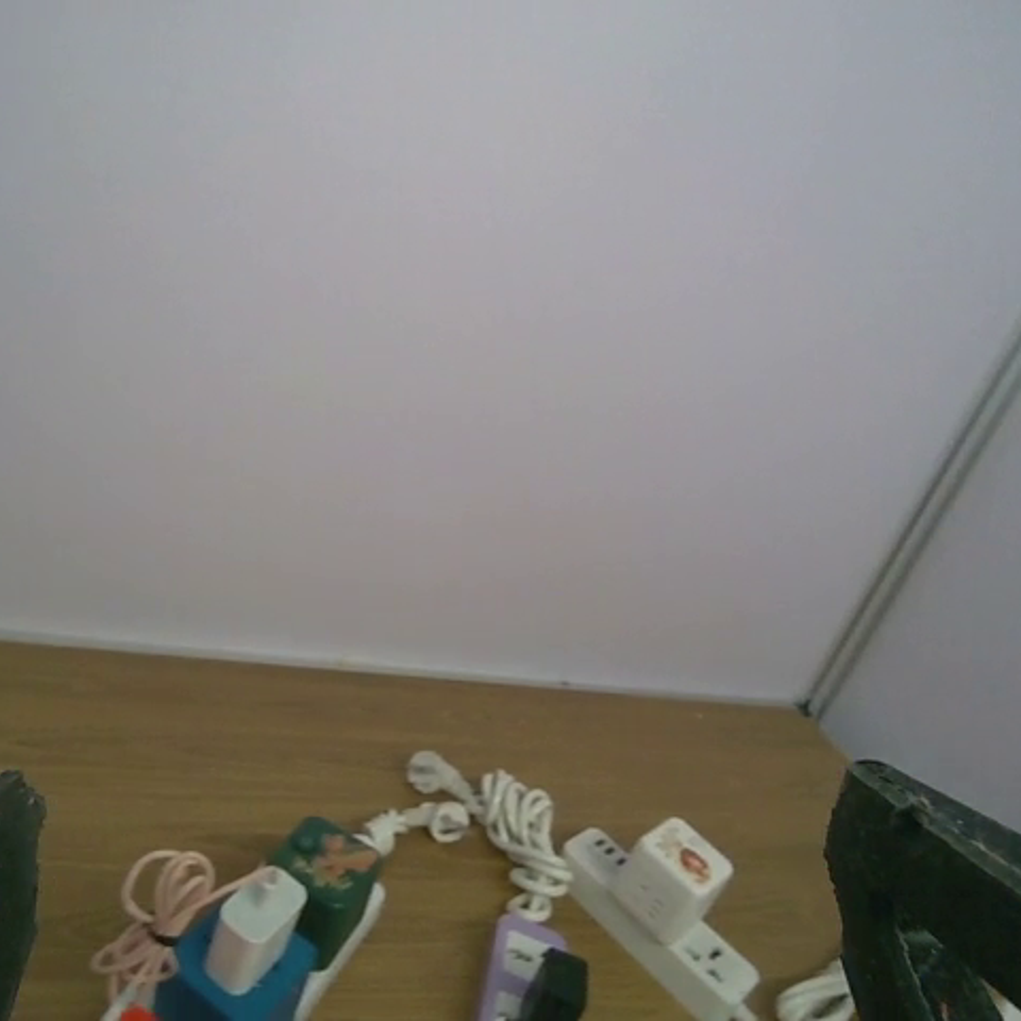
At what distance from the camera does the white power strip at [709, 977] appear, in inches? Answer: Close to 22.7 in.
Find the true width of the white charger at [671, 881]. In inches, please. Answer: I'd say 2.9 in.
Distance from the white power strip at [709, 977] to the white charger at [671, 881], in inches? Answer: roughly 2.9 in
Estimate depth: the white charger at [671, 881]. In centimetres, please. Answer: About 57.6 cm from the camera.
